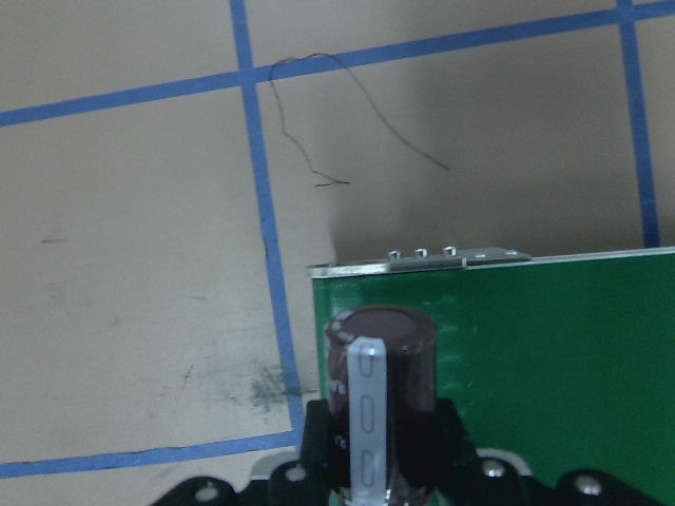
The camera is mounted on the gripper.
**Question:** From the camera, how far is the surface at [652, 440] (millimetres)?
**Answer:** 251 mm.

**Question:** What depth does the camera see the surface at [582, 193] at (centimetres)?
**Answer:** 31.1 cm.

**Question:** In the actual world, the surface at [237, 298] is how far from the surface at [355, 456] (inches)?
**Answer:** 8.2 in.

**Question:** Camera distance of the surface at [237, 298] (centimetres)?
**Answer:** 32.6 cm.

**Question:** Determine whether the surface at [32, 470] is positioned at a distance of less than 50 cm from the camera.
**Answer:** Yes.

